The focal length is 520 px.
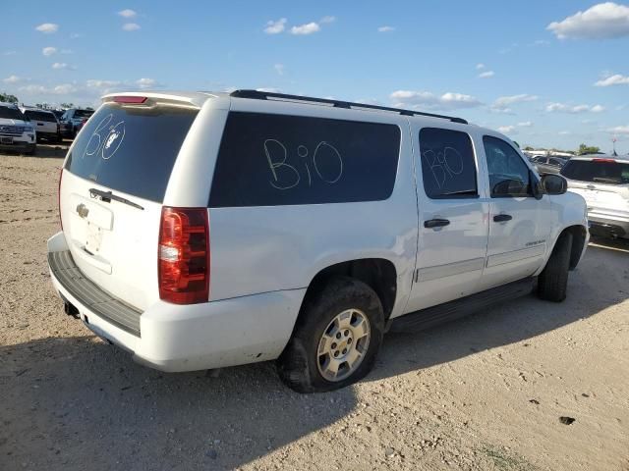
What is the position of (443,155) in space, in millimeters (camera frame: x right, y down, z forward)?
(1019, -631, 4082)

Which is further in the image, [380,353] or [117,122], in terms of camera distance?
[380,353]

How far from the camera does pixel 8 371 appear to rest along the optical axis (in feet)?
11.3

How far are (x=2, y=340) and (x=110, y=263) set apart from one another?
154 cm

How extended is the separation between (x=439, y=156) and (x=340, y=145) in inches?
41.4

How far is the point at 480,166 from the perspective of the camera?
14.4 feet

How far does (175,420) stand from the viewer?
10.0 feet

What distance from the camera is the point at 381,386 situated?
363 centimetres

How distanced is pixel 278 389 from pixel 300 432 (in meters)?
0.49

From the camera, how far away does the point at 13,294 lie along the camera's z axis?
4734 mm

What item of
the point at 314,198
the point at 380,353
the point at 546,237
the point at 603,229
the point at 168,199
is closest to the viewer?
the point at 168,199

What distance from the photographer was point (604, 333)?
5059 millimetres

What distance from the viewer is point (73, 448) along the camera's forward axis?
8.93ft

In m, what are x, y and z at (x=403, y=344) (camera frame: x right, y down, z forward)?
(0.76, 0.93, 4.40)

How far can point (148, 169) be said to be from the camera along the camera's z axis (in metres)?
2.87

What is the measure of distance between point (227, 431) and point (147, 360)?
656 millimetres

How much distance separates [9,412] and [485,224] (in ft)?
11.9

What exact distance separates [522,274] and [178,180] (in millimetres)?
3810

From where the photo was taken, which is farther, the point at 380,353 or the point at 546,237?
the point at 546,237

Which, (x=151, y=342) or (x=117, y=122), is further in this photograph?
(x=117, y=122)

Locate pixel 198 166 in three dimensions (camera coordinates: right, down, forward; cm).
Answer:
(-60, -36, 268)

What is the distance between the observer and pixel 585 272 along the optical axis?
738cm

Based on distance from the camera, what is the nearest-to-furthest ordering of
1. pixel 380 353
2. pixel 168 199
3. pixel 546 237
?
pixel 168 199 < pixel 380 353 < pixel 546 237
